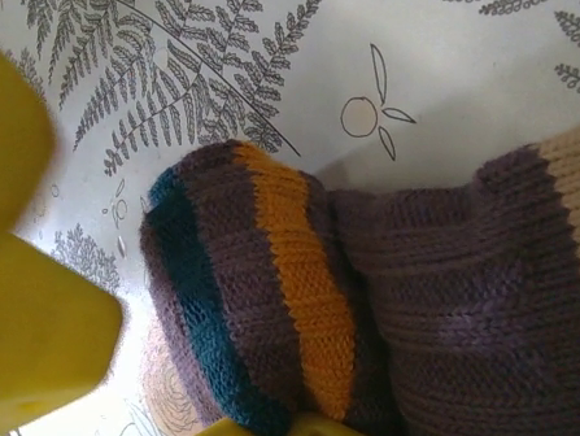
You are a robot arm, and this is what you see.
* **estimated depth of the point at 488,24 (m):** 0.09
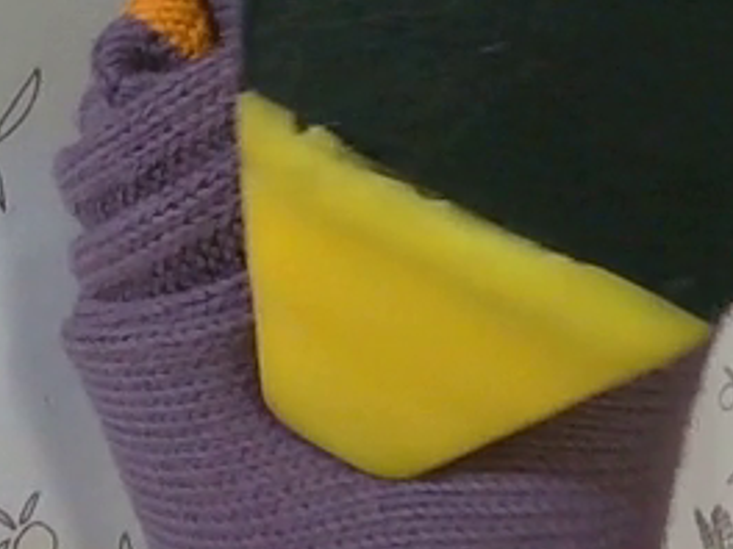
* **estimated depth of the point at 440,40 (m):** 0.07
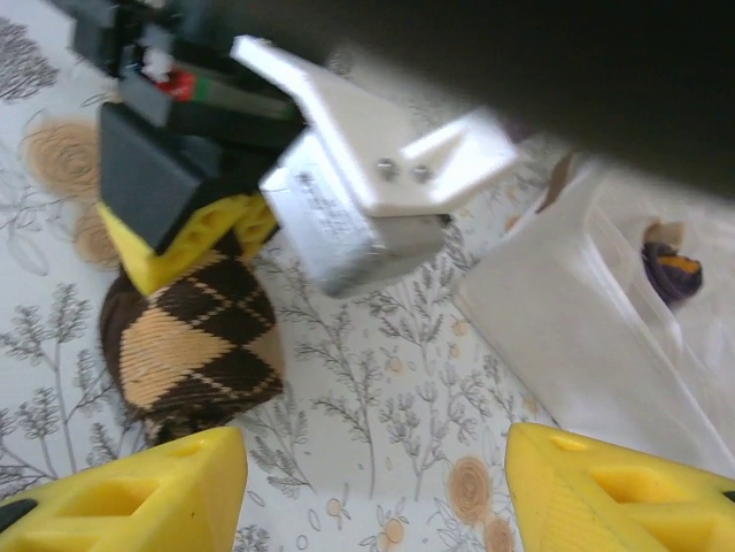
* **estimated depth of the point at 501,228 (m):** 0.39
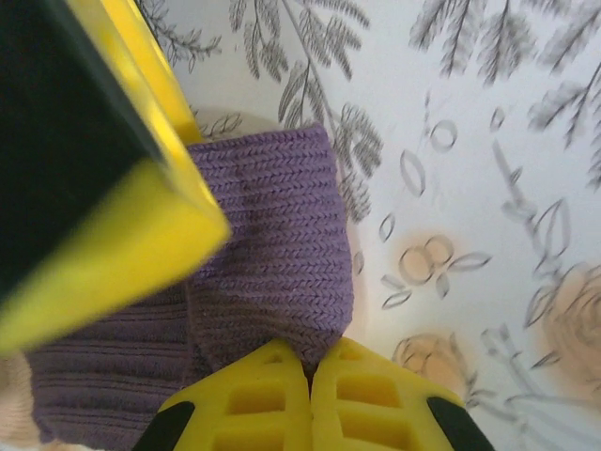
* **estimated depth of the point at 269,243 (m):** 0.08
